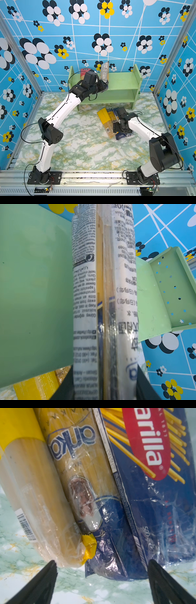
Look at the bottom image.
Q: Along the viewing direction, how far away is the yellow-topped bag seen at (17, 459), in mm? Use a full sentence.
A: The camera depth at the yellow-topped bag seen at (17, 459) is 90 mm.
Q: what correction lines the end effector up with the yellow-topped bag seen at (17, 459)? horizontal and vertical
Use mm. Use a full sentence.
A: Relative to where the gripper currently aims, the yellow-topped bag seen at (17, 459) lies 68 mm to the left and 78 mm up.
